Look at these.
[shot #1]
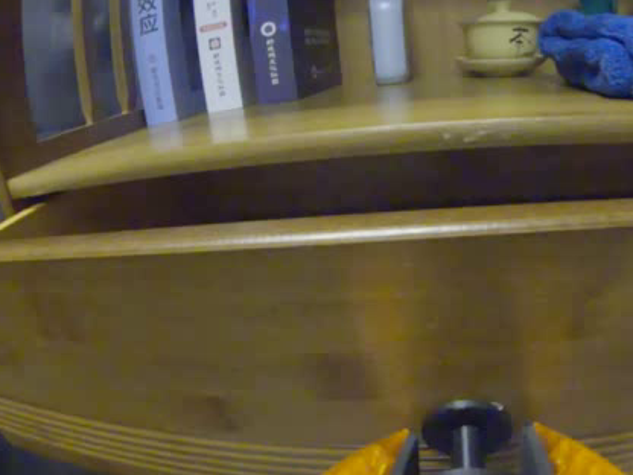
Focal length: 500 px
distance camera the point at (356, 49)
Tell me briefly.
About 53.2 cm.
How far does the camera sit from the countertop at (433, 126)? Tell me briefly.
I'd say 19.9 cm.
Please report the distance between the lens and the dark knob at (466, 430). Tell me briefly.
The dark knob at (466, 430) sits about 12.9 cm away.
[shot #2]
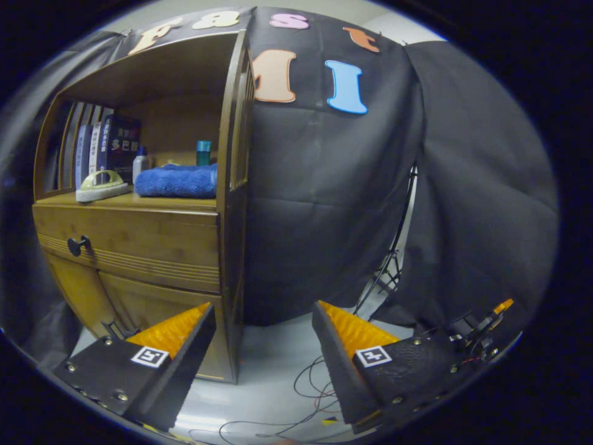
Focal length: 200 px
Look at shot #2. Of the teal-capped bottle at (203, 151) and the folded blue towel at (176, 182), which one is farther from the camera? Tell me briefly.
It would be the teal-capped bottle.
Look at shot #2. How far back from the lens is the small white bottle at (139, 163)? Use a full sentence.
The camera is 44.3 cm from the small white bottle at (139, 163).
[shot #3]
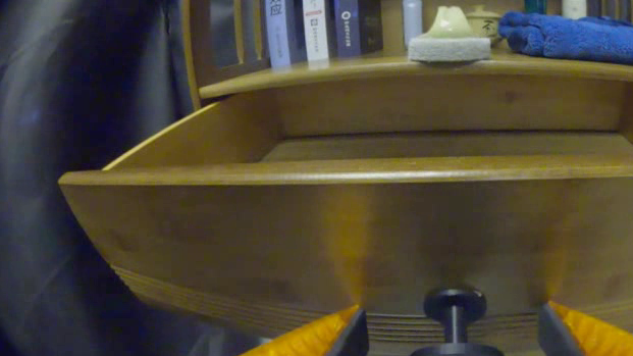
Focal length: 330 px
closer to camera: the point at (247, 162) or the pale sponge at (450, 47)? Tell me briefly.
The nearer one is the pale sponge at (450, 47).
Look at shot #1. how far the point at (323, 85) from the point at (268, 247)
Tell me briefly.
Straight line: 38.1 cm.
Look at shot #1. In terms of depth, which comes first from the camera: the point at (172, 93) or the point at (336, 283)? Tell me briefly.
Closer: the point at (336, 283)
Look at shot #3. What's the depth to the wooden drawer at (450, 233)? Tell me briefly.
Estimated at 10.9 cm.
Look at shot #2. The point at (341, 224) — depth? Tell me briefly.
Depth: 78.5 cm.
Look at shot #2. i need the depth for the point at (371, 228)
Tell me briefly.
The camera is 83.3 cm from the point at (371, 228).
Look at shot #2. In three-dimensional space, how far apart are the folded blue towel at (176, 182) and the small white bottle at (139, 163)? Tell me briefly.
It's about 33.9 cm.
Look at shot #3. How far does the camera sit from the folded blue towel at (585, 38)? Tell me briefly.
The depth is 22.0 cm.
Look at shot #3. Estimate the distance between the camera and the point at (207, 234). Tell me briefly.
Estimated at 15.4 cm.
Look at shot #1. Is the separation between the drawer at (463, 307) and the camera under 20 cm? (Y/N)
Y
